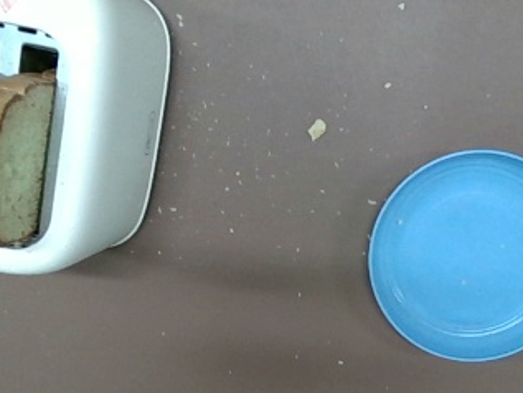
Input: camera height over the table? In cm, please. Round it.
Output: 60
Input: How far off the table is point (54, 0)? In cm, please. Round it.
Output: 16
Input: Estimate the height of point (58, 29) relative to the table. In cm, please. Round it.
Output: 16
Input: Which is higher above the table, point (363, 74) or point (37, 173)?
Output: point (37, 173)
